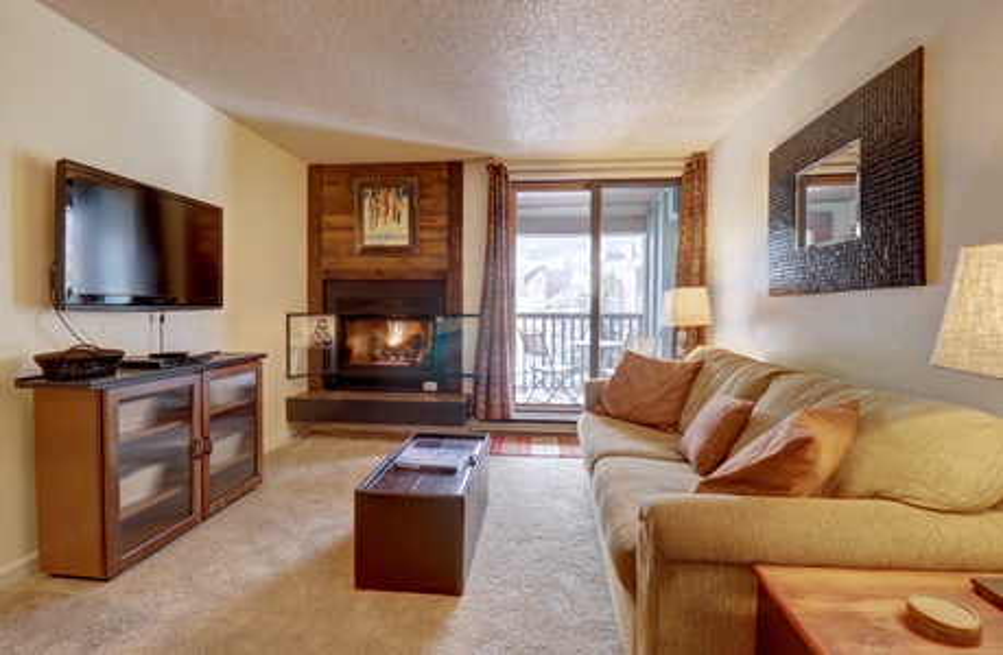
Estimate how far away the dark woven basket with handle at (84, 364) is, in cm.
197.9
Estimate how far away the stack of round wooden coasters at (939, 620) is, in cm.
89.2
